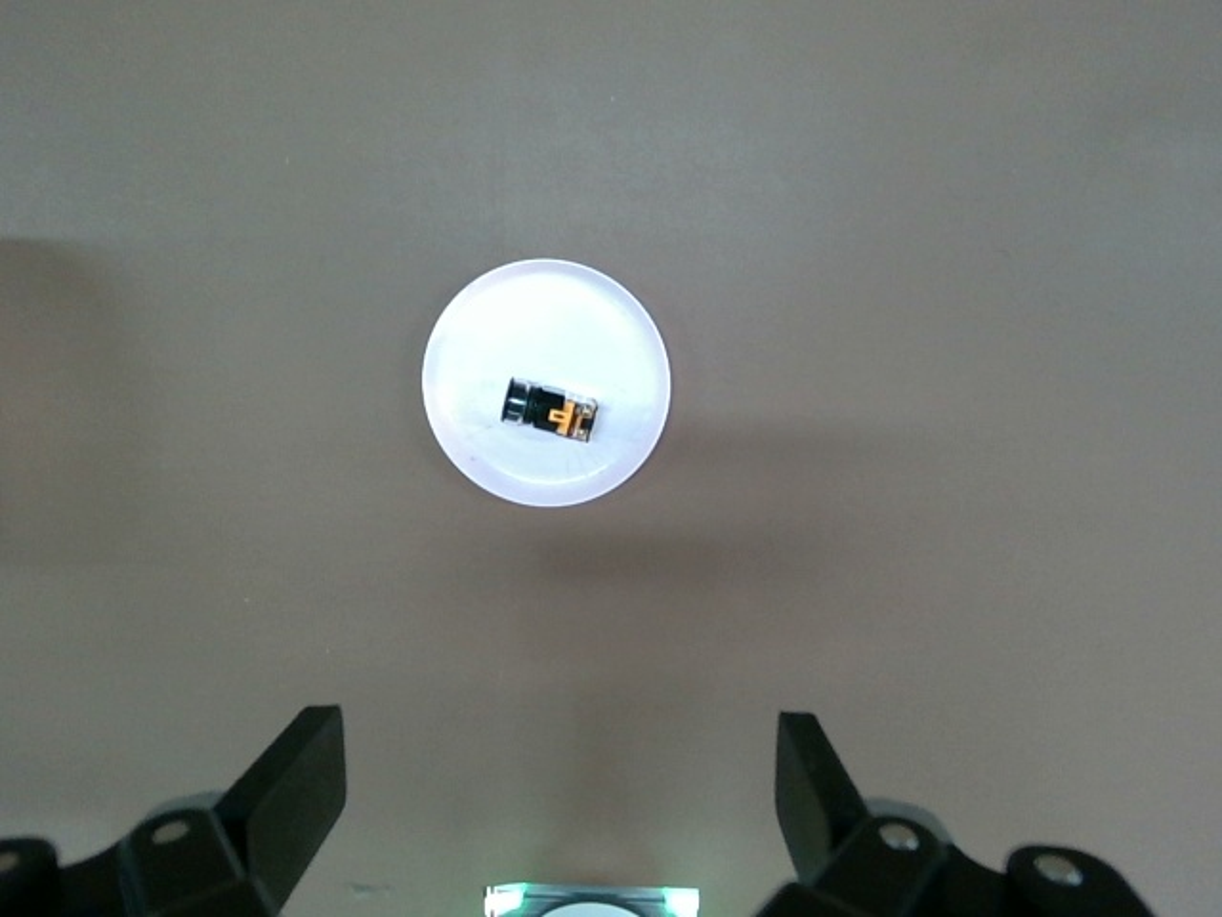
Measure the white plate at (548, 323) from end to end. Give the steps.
True size ≈ 18.3 cm
Edge pixels: (422, 383), (669, 383)
Apparent size = 669 − 422 = 247 px
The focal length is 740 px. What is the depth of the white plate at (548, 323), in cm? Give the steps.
Depth = focal length × true size / apparent size = 740 × 18.3 / 247 = 54.8 cm
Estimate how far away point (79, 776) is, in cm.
65.2
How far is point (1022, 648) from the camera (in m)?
0.602
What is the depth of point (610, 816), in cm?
64.6
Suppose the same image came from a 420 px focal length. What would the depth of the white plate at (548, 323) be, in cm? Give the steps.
Depth = focal length × true size / apparent size = 420 × 18.3 / 247 = 31.1 cm
